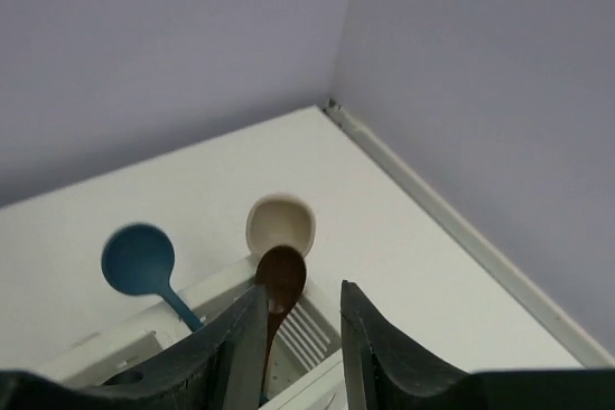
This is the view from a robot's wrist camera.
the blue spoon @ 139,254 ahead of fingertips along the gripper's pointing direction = 7.2 cm
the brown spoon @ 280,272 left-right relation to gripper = Left
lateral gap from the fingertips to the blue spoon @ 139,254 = Left 9.6 cm
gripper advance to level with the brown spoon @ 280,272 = 8.3 cm
